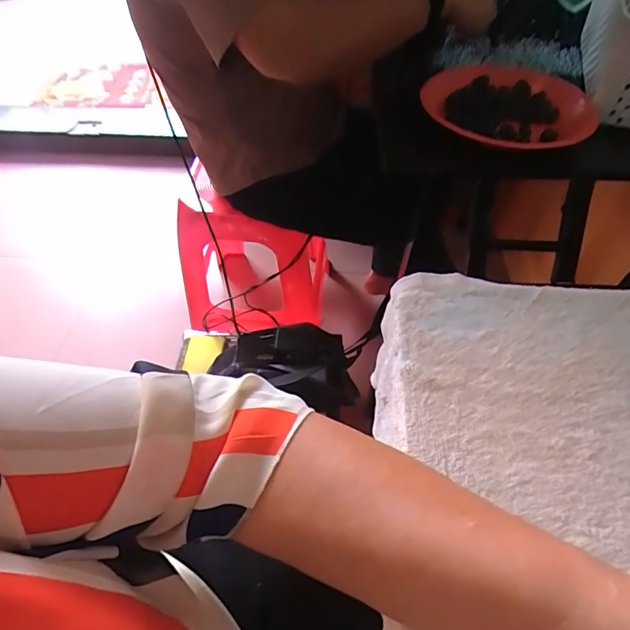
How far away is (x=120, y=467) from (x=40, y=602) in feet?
0.208

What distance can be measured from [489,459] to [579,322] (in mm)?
147

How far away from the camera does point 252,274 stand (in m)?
1.496

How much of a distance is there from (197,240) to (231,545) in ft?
2.469

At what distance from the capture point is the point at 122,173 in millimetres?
1734

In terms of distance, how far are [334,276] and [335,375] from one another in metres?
0.688

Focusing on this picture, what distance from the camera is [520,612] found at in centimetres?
17.8

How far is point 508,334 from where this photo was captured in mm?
339

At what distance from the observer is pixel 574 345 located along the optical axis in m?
0.333

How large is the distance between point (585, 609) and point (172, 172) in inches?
72.17

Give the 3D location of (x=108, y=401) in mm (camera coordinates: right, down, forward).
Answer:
(-107, 45, 227)

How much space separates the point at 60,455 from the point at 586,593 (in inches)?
8.85

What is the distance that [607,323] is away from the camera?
348 mm

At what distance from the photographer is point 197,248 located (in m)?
1.023

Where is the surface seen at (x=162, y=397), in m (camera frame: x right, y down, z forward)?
(-0.087, 0.047, 0.248)

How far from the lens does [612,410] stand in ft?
0.986

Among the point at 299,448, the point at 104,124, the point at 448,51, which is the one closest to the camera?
the point at 299,448

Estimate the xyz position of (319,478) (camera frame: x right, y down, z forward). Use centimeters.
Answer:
(0.2, 8.6, 23.1)

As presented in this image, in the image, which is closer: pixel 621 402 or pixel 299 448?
pixel 299 448

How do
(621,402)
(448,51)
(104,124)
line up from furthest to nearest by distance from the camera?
(104,124) → (448,51) → (621,402)

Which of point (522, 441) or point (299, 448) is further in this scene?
point (522, 441)

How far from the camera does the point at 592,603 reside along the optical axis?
16.8cm

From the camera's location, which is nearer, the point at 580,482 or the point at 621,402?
the point at 580,482
